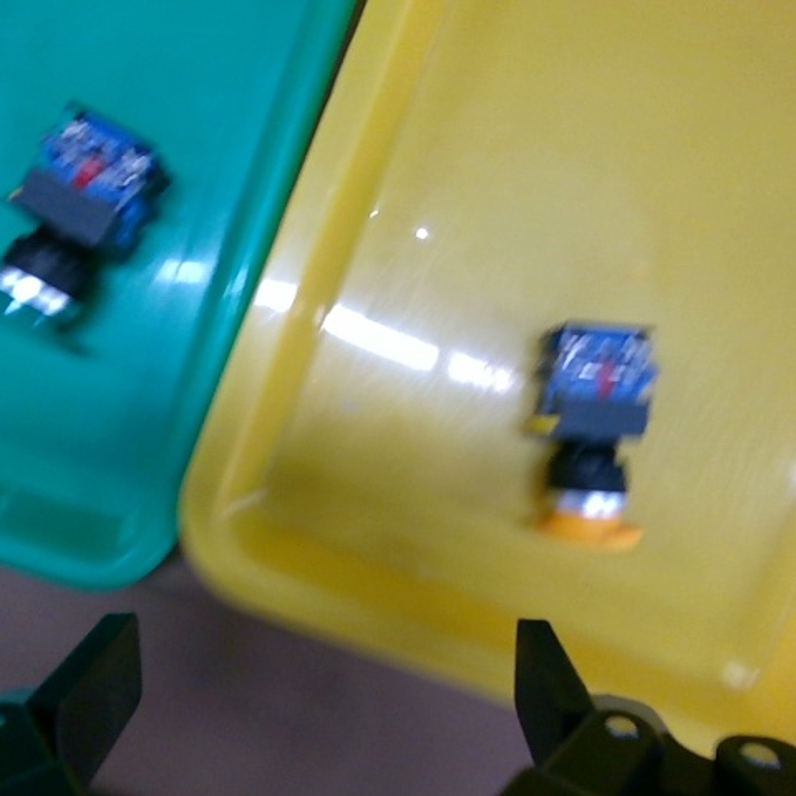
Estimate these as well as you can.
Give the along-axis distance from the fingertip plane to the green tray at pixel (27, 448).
0.085 m
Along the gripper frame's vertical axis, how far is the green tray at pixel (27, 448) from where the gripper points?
0.032 m up
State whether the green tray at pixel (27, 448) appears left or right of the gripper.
Left
